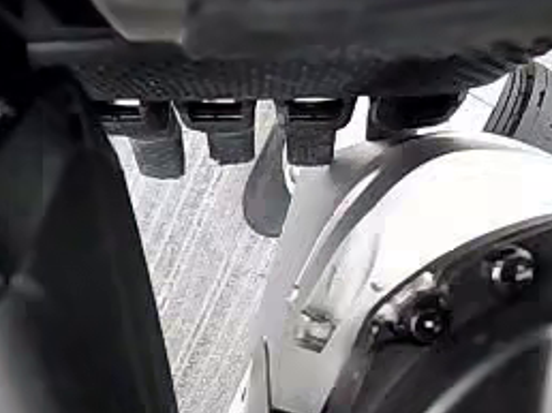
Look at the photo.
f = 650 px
Distance between the surface at 289,71 and the surface at 236,35 please Answer: Close to 2.4 cm.
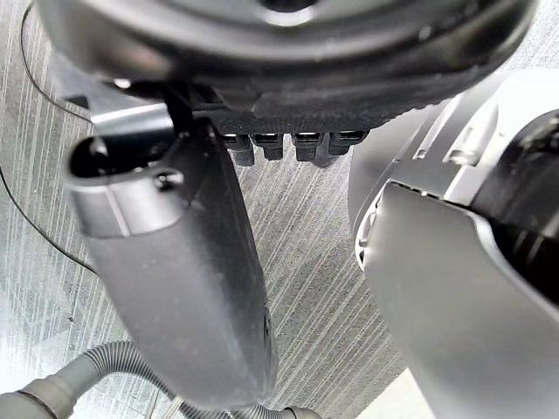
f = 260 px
Distance between the surface at 413,324 and the surface at 509,311 please Answer: Close to 4.2 cm.
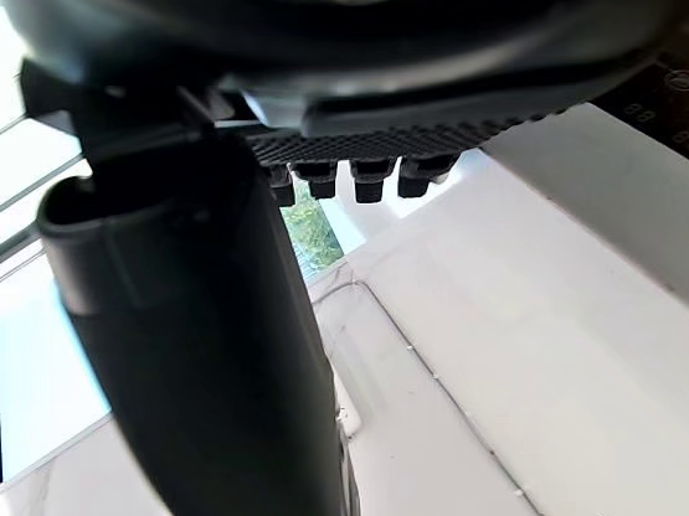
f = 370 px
Distance between the surface at 329,465 and the surface at 360,489 please Answer: Close to 59.7 cm.
